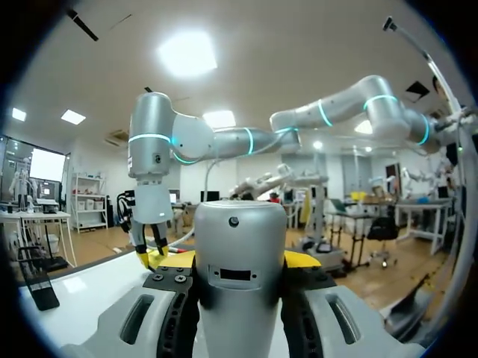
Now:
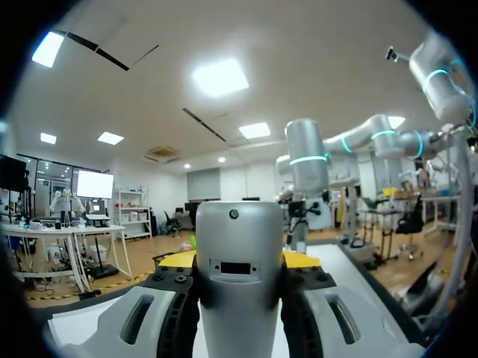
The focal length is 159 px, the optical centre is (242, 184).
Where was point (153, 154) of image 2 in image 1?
[114, 137]
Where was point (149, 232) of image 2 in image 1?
[105, 222]
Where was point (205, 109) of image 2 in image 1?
[169, 90]
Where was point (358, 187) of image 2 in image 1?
[325, 188]
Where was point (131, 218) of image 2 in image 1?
[87, 206]
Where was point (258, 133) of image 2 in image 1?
[222, 122]
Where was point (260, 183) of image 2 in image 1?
[220, 176]
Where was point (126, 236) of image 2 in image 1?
[82, 225]
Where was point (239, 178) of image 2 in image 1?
[199, 169]
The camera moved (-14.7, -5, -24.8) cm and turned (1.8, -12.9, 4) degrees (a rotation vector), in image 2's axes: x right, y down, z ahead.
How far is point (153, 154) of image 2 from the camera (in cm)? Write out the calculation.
Match in image 1: (114, 137)
Lens distortion: too large to triangulate
Estimated depth ~ 417.6 cm
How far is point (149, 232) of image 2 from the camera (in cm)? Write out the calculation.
Match in image 1: (105, 222)
Lens distortion: too large to triangulate
Estimated depth ~ 438.9 cm
